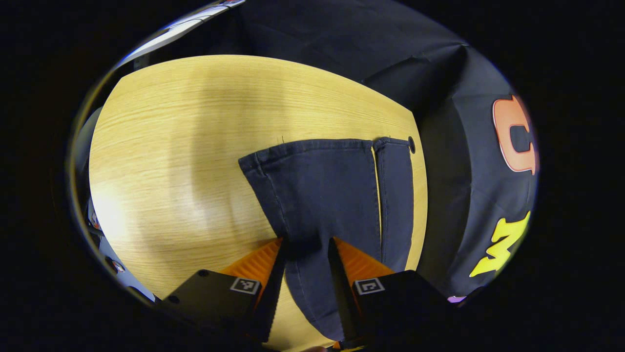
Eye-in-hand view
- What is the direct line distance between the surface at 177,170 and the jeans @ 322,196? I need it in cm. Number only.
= 14.8
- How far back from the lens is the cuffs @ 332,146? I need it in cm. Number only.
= 18.5
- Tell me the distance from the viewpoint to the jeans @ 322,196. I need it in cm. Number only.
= 17.2
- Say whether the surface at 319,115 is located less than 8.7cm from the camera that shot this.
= no
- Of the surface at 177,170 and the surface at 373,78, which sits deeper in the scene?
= surface at 373,78
